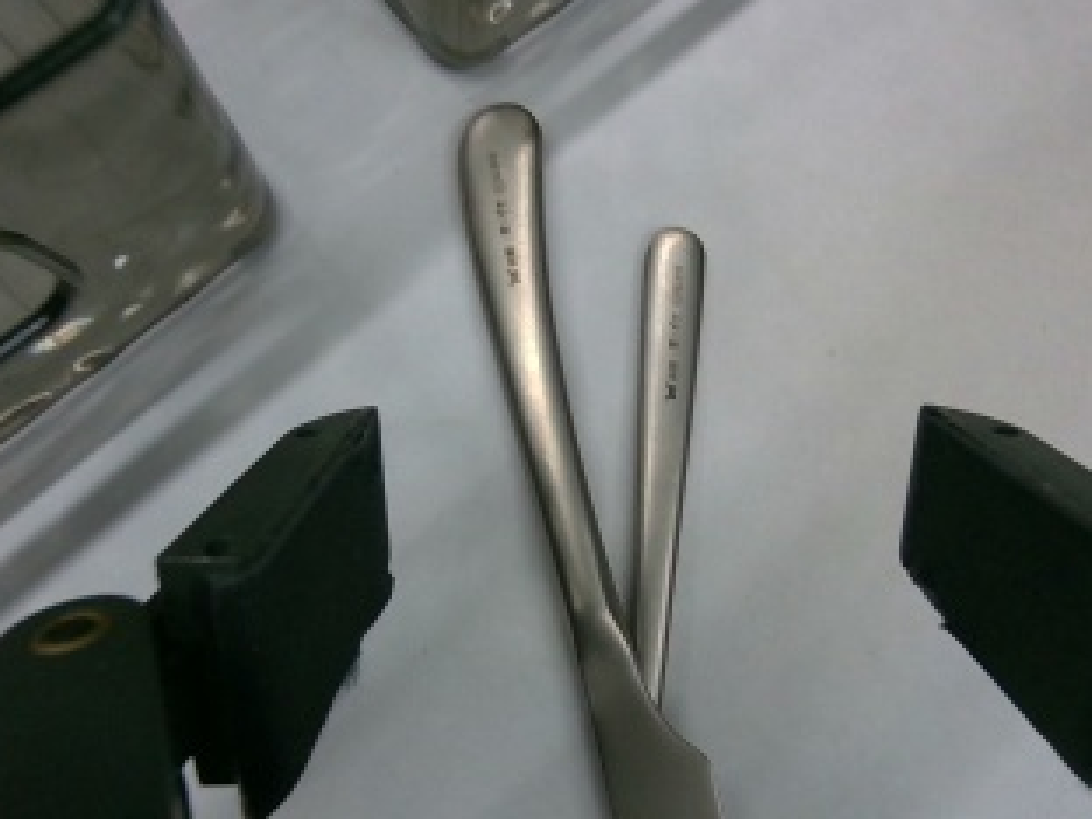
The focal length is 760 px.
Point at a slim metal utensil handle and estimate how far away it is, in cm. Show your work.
Location: (673, 257)
Endpoints: (649, 690), (676, 229)
Size in pixels = sqrt((676 - 649)^2 + (690 - 229)^2) = 462 px
Real size: about 9.7 cm
Depth = focal length * real size / size in pixels = 760 * 9.7 / 462 = 16.0 cm
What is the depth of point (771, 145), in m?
0.173
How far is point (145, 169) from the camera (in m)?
0.104
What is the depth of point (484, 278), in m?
0.157
